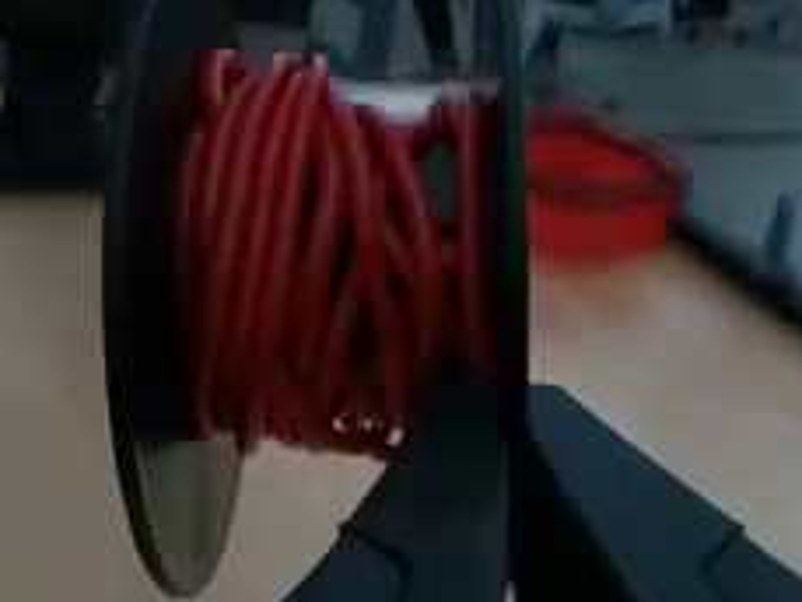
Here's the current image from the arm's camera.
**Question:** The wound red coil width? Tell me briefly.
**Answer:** Around 3.1cm, I'd say.

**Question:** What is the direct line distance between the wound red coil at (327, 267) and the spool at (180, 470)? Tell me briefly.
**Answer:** Best guess: 2.6cm.

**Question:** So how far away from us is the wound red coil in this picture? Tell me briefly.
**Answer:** Roughly 11.3cm.

